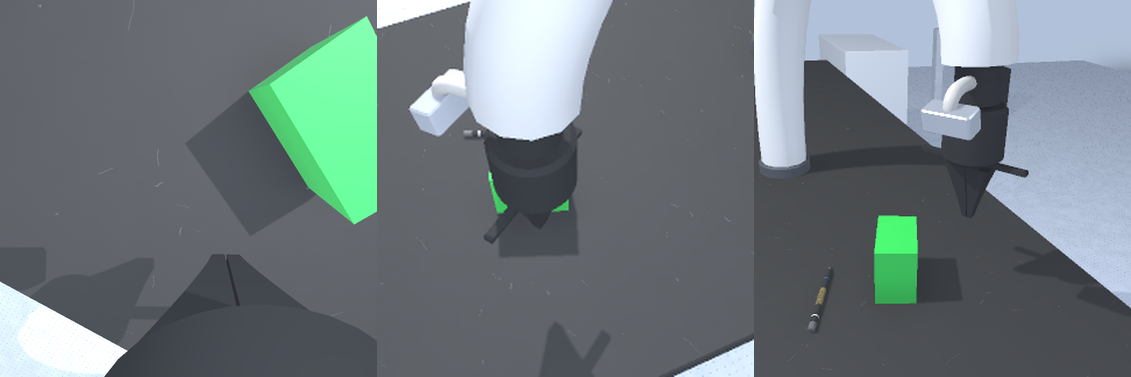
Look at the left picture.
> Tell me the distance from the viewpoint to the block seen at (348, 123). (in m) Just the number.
0.136
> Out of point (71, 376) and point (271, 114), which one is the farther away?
point (71, 376)
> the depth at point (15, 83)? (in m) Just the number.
0.208
